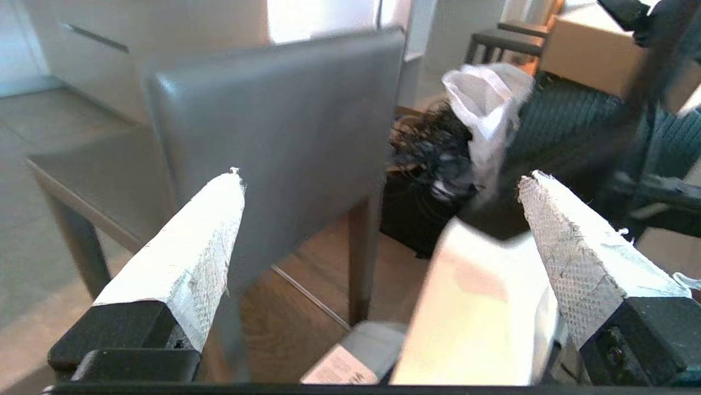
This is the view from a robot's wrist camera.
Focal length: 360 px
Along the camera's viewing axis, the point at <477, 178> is 1.102 metres out.
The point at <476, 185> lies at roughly 1.101 metres from the camera.
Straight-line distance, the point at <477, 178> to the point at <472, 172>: 0.022 metres.
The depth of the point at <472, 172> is 1.110 metres.
